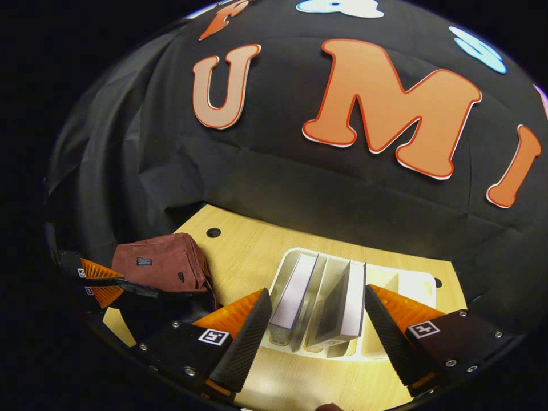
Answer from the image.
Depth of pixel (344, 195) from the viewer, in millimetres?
Its depth is about 454 mm.
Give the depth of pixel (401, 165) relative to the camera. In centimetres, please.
It's 32.2 cm away.
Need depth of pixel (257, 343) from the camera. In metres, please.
Its depth is about 0.089 m.
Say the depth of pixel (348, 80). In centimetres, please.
Its depth is about 26.7 cm.
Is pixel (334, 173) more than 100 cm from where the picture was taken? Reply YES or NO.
NO
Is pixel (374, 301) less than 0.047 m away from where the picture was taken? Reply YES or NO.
NO
